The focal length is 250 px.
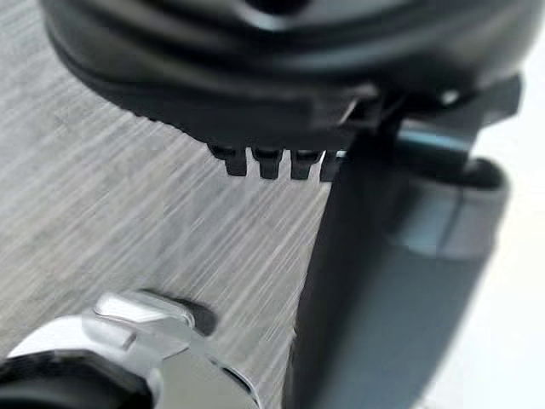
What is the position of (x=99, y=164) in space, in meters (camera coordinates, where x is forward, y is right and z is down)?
(0.578, -0.418, -0.120)

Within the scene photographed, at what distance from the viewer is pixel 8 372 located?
0.403 ft

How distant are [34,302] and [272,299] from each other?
50.5 centimetres

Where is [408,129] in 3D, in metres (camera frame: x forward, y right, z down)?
(0.047, 0.023, -0.016)

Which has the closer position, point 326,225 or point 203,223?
point 326,225

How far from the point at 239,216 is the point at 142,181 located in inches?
9.71

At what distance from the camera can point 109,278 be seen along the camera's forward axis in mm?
552

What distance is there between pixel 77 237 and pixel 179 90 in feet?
2.123

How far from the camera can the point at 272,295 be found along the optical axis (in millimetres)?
696

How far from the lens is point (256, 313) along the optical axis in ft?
2.198

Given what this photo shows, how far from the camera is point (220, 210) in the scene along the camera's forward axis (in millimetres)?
672

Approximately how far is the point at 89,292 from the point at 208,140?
24.86 inches

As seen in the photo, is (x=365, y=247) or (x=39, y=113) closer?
(x=365, y=247)

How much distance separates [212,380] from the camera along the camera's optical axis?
0.509 ft

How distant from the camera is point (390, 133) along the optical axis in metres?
0.050

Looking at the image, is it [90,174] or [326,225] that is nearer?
[326,225]

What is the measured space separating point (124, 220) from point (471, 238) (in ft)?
2.186

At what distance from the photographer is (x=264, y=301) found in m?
0.684

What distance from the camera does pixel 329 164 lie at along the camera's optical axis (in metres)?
0.098

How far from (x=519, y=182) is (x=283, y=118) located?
0.643m

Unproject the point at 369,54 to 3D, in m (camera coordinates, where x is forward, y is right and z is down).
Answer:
(0.042, 0.014, -0.027)
